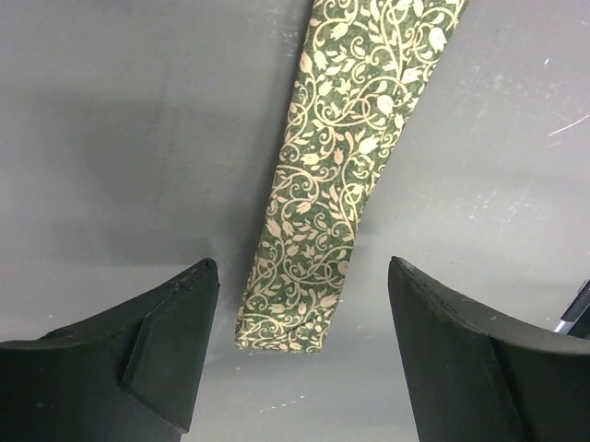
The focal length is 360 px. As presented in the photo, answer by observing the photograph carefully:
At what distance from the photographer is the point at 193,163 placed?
0.14 meters

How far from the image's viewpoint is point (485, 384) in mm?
70

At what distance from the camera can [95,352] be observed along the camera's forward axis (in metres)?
0.06

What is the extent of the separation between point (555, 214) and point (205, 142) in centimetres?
17.4

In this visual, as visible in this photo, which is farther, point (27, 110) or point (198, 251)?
point (198, 251)

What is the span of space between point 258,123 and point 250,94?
11 mm

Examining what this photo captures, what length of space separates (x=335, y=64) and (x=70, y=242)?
0.404 ft

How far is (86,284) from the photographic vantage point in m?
0.15

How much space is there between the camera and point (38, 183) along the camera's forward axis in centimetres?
13.0

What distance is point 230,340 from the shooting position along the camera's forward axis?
187 millimetres

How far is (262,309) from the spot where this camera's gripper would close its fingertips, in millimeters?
27

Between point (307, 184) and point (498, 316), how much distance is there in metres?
0.07

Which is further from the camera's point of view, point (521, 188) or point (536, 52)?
point (521, 188)

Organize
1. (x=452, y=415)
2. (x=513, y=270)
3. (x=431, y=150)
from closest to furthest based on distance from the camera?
(x=452, y=415)
(x=431, y=150)
(x=513, y=270)

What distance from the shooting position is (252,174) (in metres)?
0.14

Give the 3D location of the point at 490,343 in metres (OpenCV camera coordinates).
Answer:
(0.036, 0.023, 0.068)

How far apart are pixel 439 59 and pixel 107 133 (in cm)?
12.3

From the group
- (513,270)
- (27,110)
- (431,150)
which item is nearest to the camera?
(27,110)

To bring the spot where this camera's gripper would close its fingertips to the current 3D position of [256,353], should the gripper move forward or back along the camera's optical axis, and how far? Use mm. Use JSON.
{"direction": "forward", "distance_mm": 46}

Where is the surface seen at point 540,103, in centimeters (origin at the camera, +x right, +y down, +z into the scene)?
(10.1, -4.9, 14.9)

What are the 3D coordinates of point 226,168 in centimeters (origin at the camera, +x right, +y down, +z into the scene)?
(-2.8, -2.1, 14.0)

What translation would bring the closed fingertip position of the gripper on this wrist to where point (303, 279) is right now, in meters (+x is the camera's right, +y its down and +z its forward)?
(0.001, 0.005, 0.003)

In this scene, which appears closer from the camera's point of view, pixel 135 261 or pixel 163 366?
pixel 163 366

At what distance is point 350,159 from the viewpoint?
0.422 ft

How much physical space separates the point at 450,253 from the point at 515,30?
101 mm

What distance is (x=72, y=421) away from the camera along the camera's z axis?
0.06 m

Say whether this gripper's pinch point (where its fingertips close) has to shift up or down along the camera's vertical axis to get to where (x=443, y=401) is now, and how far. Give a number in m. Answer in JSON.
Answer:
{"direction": "down", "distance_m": 0.027}
